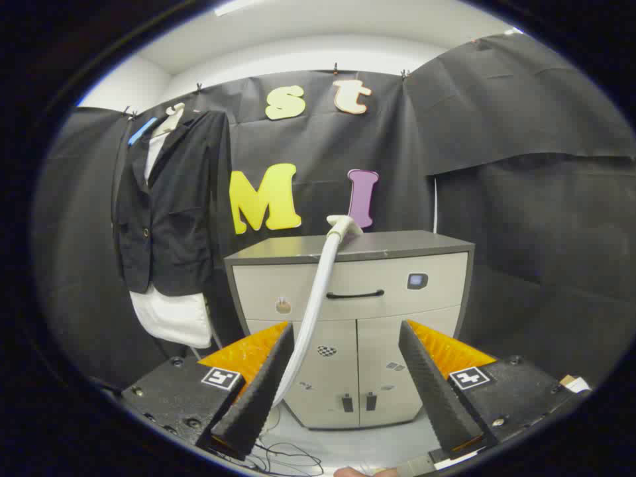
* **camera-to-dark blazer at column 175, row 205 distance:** 472 mm
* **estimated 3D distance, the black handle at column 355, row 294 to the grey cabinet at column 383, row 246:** 128 mm
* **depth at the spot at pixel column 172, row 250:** 468 mm
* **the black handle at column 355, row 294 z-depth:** 413 mm
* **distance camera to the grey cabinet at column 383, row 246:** 428 mm
